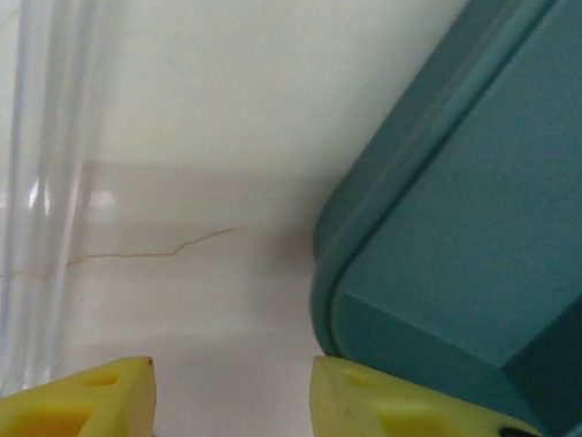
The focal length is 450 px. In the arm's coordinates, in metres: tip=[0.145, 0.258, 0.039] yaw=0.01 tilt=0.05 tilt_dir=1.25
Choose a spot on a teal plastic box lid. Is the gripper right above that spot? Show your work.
Teal plastic box lid: at (472, 230)
Spot straight below the gripper: (232, 307)
Error right in the image ≈ 0.055 m
Error up in the image ≈ 0.023 m
Image right, in the arm's axes = (cos(yaw), sin(yaw)) = (cos(0.01), sin(0.01)) = (1.000, 0.010)
Image up, in the arm's axes = (-sin(yaw), cos(yaw)) = (-0.010, 1.000)
Move = error right · image right + error up · image up = 0.055 · (1.000, 0.010) + 0.023 · (-0.010, 1.000) = (0.055, 0.024) m
New position = tip + move = (0.145, 0.258) + (0.055, 0.024) = (0.200, 0.282) m
Distance to move = √(0.055² + 0.024²) = 0.060 m
Lined up (within 0.02 m)? 0.060 ≥ 0.02, so no
